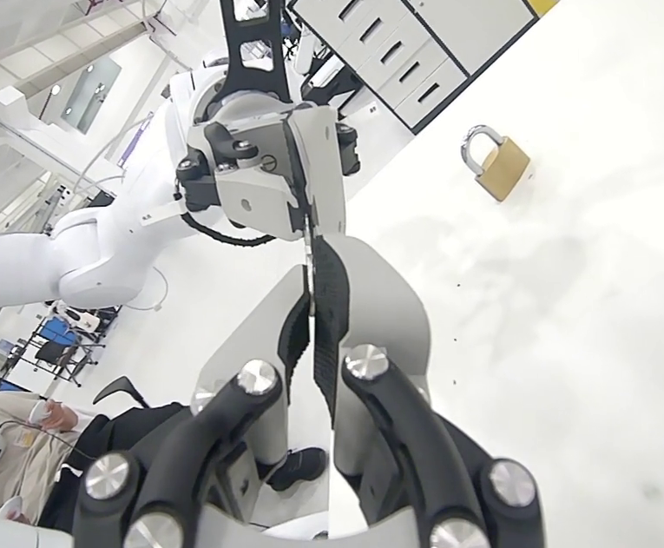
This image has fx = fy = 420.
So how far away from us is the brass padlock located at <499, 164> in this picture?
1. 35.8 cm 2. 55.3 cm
1
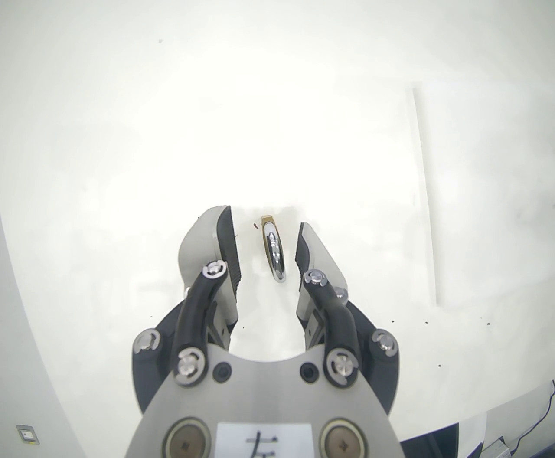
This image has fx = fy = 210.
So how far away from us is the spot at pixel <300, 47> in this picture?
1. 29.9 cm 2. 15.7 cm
2
